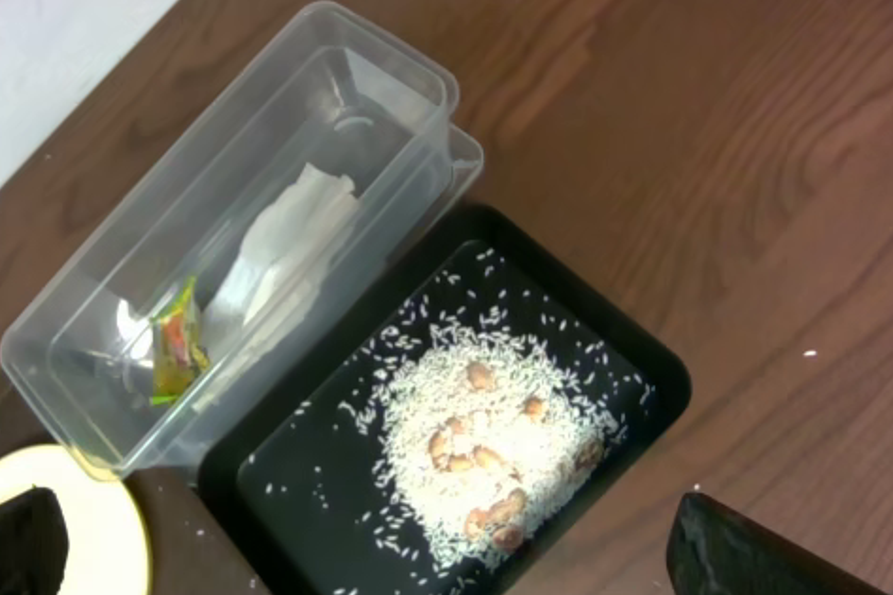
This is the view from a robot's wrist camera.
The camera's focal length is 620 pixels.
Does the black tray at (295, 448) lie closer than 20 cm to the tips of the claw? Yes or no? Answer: No
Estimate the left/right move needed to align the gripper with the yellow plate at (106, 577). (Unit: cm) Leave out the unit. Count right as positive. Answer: -18.2
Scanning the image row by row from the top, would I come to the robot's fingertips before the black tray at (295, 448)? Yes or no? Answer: No
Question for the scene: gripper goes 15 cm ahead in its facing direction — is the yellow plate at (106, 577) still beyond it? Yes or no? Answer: Yes
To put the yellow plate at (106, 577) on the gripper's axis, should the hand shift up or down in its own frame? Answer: down
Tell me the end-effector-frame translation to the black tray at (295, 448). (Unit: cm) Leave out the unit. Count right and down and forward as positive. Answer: (-4.6, 18.8, 28.1)
